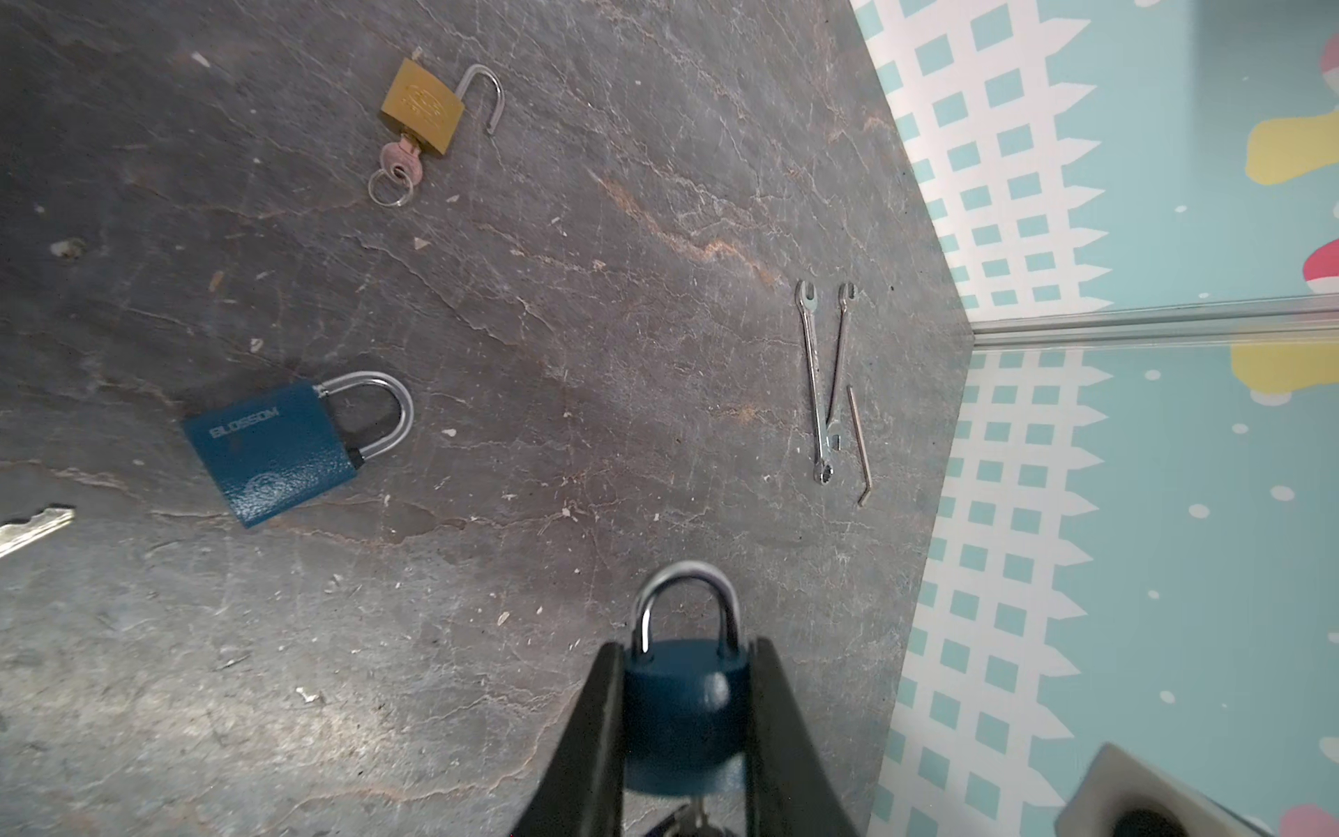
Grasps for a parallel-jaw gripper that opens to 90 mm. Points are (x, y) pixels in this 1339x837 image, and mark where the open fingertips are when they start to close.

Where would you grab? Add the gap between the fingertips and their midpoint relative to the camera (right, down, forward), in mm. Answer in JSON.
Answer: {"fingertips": [[348, 87], [467, 172]], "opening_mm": 47, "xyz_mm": [-109, -104, 192]}

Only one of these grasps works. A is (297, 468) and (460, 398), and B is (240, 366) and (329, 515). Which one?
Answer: B

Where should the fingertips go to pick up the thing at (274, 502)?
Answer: [[169, 493], [375, 407]]

